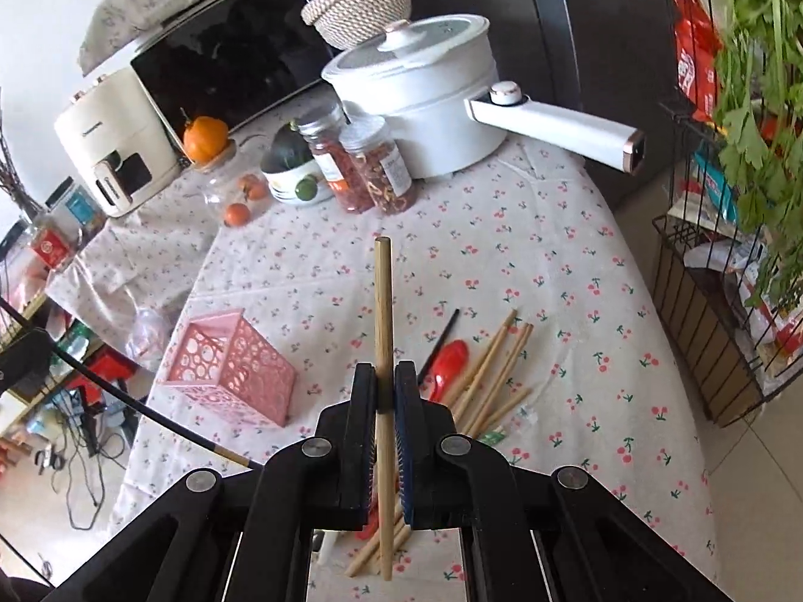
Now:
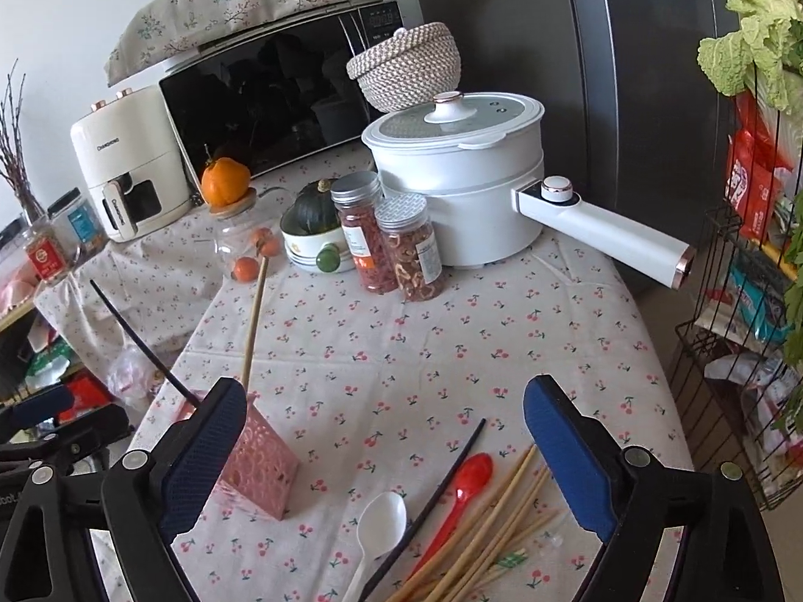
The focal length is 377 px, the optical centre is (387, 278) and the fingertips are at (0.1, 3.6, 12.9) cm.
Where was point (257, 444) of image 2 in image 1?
[252, 353]
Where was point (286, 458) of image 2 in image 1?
[282, 367]
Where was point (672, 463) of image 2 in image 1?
[644, 340]
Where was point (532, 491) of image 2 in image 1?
[505, 370]
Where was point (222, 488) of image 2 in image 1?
[225, 399]
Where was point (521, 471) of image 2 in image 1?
[493, 352]
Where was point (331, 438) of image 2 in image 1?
[323, 345]
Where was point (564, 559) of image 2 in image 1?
[541, 436]
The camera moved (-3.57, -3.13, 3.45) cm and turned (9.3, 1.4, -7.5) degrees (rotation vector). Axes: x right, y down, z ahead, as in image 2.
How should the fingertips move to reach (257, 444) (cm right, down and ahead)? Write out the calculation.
In image 1: (252, 353)
Lens distortion: too large to triangulate
Estimated depth ≈ 26.2 cm
Right of the camera ≈ -10.2 cm
Down from the camera ≈ 13.0 cm
Offset = (right, down, depth) − fingertips = (-10.2, 13.0, 26.2) − (0.1, 3.6, 12.9) = (-10.3, 9.4, 13.3) cm
Between the fingers? no
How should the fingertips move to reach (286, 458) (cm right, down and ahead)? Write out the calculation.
In image 1: (282, 367)
Lens distortion: too large to triangulate
Estimated depth ≈ 29.8 cm
Right of the camera ≈ -9.0 cm
Down from the camera ≈ 15.9 cm
Offset = (right, down, depth) − fingertips = (-9.0, 15.9, 29.8) − (0.1, 3.6, 12.9) = (-9.1, 12.3, 16.9) cm
Between the fingers? no
